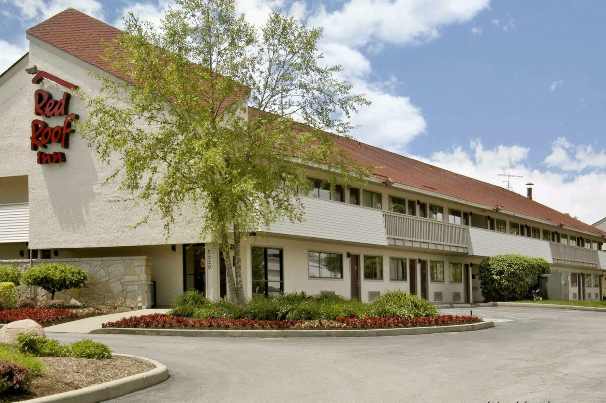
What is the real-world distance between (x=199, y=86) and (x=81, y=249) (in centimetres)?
1137

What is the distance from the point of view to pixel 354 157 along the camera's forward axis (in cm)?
3142

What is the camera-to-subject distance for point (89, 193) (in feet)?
85.4

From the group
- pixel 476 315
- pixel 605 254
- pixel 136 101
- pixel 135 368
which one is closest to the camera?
pixel 135 368

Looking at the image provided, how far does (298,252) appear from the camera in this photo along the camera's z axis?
86.9 feet

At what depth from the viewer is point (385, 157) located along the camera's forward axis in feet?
127

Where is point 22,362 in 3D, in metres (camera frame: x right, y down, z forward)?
(-3.51, 2.01, 8.77)

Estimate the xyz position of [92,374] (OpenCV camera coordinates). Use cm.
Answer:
(-285, 234, 950)

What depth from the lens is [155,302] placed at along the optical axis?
84.4ft

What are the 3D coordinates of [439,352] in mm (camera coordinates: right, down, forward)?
(2537, 2803, 13052)

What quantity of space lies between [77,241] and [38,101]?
5.73 metres

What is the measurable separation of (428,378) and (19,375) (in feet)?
17.6

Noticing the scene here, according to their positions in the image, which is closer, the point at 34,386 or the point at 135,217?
the point at 34,386

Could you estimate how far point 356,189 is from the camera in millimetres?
29594

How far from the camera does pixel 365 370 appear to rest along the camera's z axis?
35.6ft

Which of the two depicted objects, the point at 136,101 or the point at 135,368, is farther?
the point at 136,101

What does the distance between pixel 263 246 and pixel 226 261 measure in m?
4.30

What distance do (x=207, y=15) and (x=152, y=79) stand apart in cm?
235

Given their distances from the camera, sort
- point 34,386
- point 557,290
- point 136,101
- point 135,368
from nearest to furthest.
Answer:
point 34,386
point 135,368
point 136,101
point 557,290

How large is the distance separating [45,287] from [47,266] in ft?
2.30

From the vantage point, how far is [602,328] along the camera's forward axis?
62.4 ft

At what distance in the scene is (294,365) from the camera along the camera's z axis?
37.7 feet

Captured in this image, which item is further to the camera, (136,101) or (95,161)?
(95,161)
